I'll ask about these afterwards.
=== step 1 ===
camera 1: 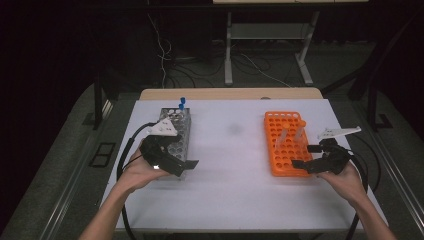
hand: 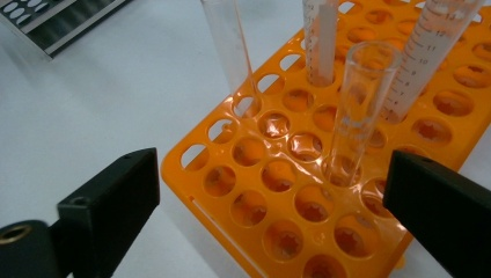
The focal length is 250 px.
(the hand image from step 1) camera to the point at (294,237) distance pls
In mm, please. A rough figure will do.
119
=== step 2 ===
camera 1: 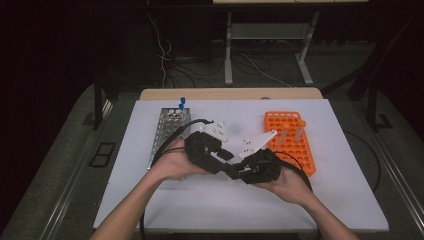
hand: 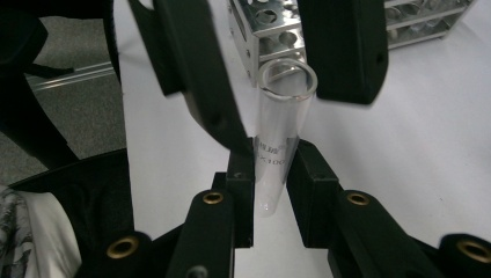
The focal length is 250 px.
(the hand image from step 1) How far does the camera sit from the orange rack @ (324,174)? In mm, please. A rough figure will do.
127
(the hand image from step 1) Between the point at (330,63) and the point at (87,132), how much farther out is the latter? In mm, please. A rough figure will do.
97
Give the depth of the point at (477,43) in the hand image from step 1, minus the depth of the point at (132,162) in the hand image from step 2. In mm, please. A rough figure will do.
-93
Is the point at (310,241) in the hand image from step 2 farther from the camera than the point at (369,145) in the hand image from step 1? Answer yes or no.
no
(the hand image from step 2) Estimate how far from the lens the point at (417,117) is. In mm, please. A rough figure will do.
252
